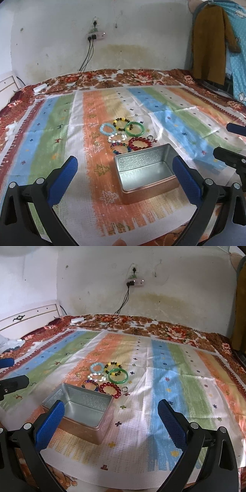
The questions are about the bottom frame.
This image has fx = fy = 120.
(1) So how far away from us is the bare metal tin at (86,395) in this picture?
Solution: I'd say 267 millimeters.
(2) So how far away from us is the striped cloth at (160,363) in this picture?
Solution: I'd say 526 millimeters.
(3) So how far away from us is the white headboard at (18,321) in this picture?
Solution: I'd say 686 millimeters.
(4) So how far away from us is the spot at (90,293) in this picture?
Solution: I'd say 1047 millimeters.
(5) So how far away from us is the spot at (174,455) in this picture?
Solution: I'd say 185 millimeters.
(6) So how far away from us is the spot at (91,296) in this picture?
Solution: I'd say 1065 millimeters.
